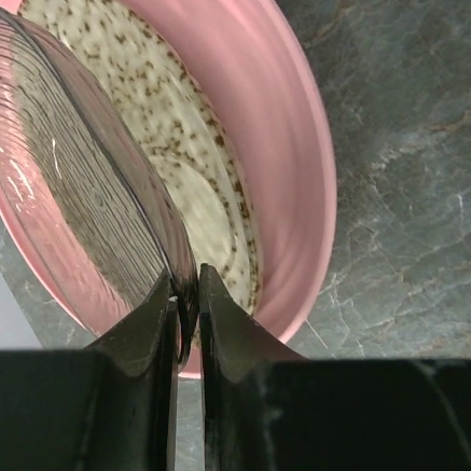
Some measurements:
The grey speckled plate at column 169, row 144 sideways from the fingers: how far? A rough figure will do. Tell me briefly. 1 centimeter to the left, approximately.
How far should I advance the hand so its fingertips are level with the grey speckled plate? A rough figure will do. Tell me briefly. 5 centimeters forward.
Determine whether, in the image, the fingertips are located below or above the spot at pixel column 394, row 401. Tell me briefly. In the image, the fingertips are above the spot at pixel column 394, row 401.
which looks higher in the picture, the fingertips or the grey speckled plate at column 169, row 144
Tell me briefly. The grey speckled plate at column 169, row 144 is higher in the picture.
